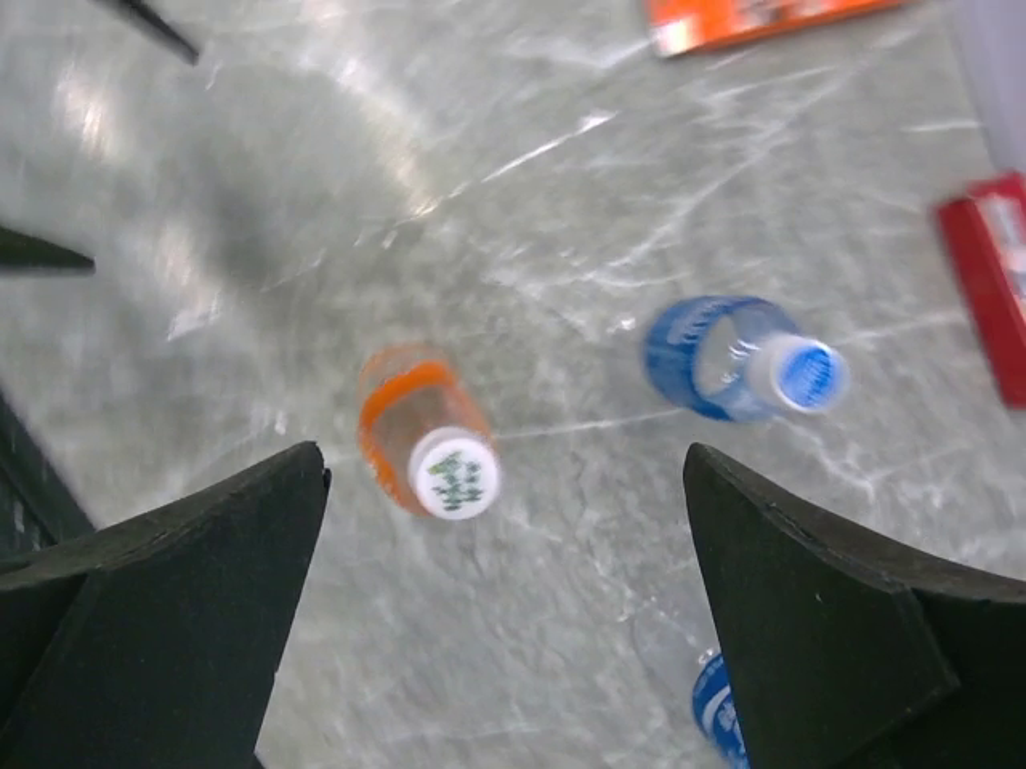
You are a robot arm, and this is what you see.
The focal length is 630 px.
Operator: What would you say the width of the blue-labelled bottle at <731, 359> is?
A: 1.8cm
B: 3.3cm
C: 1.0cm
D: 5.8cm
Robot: D
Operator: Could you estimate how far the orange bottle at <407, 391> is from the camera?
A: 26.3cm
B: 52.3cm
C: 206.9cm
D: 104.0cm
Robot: A
